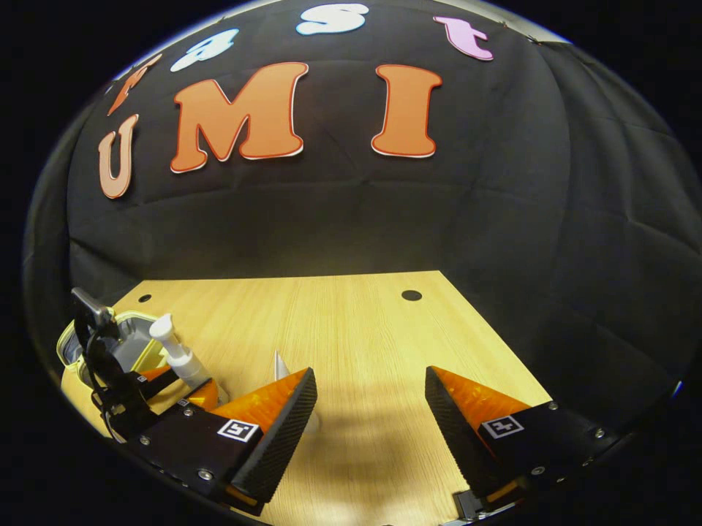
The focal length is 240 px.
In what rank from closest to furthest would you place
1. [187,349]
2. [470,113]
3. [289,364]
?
1. [187,349]
2. [289,364]
3. [470,113]

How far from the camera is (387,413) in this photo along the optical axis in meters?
0.268

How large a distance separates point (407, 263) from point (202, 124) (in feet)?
2.439

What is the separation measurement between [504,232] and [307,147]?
1.976 ft

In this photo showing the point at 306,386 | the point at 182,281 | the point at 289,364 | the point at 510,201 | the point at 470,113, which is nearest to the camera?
the point at 306,386

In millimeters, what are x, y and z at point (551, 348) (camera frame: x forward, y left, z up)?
(476, -619, -297)

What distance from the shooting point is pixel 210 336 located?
1.408ft

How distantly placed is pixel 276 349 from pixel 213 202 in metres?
0.445

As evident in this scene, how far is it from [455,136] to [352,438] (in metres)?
0.754

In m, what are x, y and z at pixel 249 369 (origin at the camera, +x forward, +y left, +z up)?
(0.351, 0.184, -0.213)

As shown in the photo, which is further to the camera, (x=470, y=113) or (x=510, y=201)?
(x=510, y=201)

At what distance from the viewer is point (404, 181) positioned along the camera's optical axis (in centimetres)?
55.5

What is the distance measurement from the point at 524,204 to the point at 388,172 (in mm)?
406

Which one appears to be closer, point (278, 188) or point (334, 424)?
point (334, 424)

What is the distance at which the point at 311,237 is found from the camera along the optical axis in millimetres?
616

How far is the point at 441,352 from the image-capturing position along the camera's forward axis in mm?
381

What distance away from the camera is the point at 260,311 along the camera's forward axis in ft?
1.724

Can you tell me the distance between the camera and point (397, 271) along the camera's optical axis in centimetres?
70.6

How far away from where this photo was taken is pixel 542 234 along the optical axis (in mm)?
492

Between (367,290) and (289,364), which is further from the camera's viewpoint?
(367,290)

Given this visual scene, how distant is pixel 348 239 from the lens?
0.631 m

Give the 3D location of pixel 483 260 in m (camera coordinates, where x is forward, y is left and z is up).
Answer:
(0.653, -0.417, 0.012)

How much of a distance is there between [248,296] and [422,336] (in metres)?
0.458
